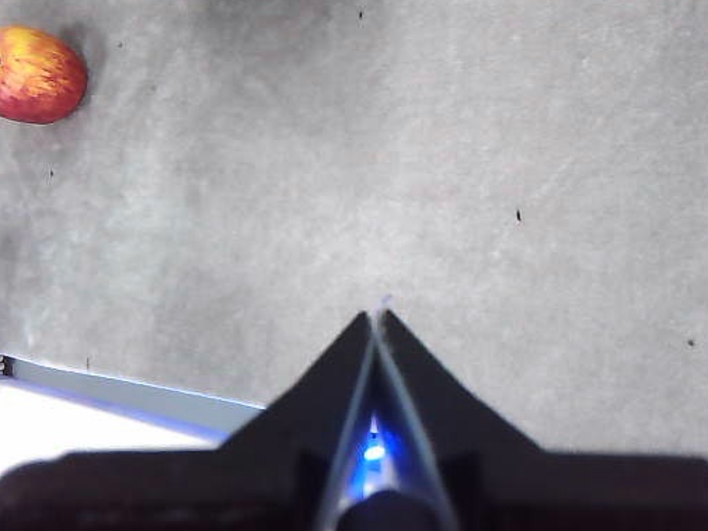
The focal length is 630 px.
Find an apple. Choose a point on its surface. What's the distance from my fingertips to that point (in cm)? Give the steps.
Where the fingertips would meet: at (378, 327), depth ≈ 13.4 cm
Apple: at (30, 77), depth ≈ 46.5 cm
Forward = object depth - fingertip depth = 46.5 - 13.4 = 33.1 cm
Right of the fingertips ≈ -25.5 cm
Down from the fingertips ≈ -12.0 cm
Straight-line distance = sqrt(forward^2 + right^2 + down^2) = sqrt(33.1^2 + (-25.5)^2 + (-12.0)^2) = 43.5 cm
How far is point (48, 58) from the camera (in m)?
0.47
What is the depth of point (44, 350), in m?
0.51
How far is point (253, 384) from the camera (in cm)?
41.8
